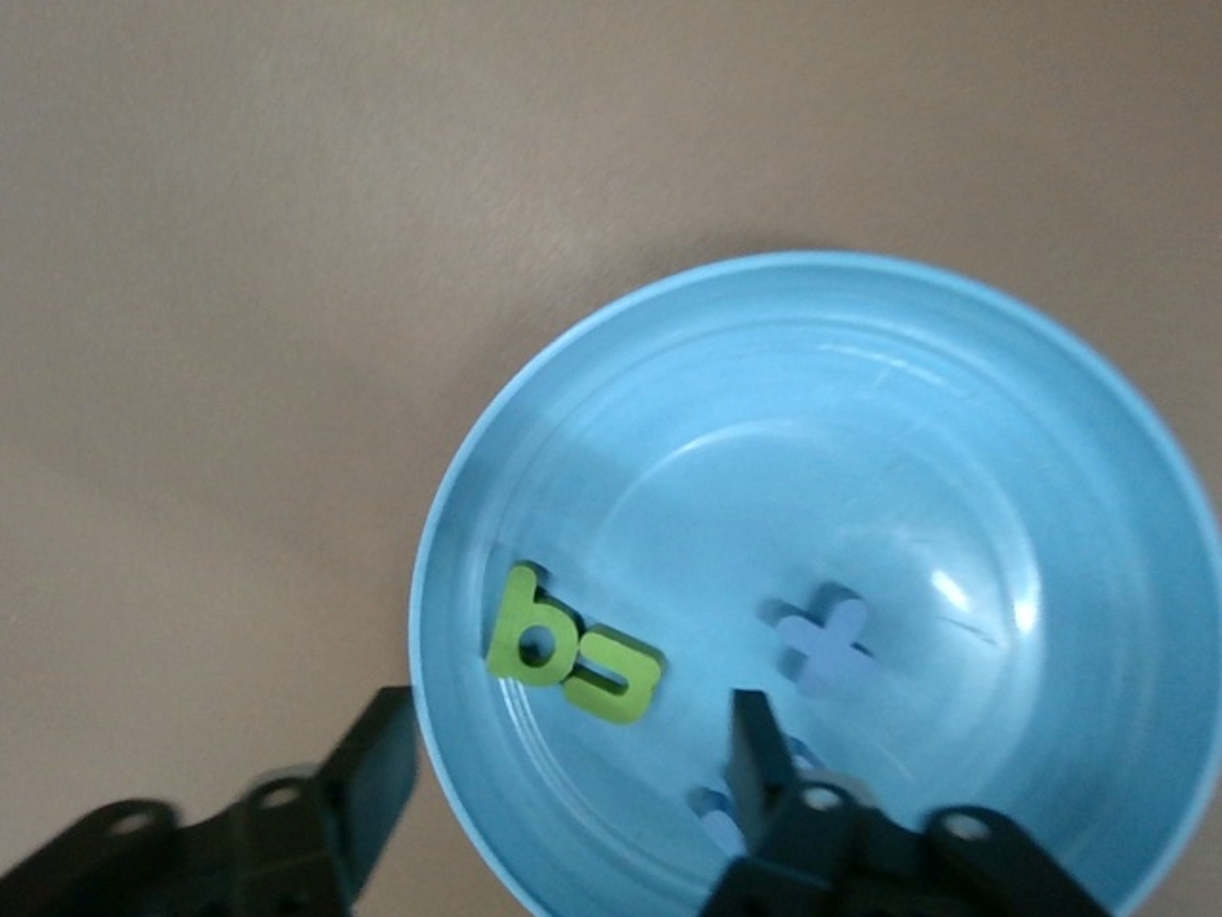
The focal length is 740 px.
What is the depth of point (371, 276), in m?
0.210
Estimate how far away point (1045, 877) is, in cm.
9.3
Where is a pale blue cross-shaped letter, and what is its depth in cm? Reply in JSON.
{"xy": [825, 640], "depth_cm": 19.8}
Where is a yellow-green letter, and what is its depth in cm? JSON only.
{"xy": [569, 648], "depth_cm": 20.4}
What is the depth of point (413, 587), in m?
0.190
